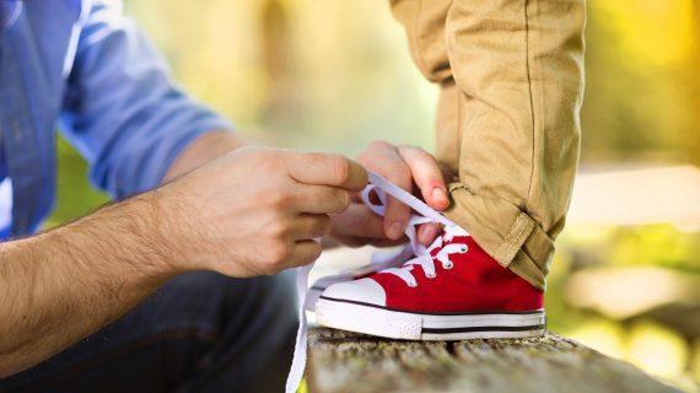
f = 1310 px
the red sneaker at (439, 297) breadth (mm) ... 84
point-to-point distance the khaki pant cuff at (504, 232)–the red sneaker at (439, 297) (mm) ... 71
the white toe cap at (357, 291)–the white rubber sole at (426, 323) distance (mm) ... 56
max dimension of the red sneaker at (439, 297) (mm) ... 171
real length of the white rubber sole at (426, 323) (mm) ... 170
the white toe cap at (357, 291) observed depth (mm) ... 974
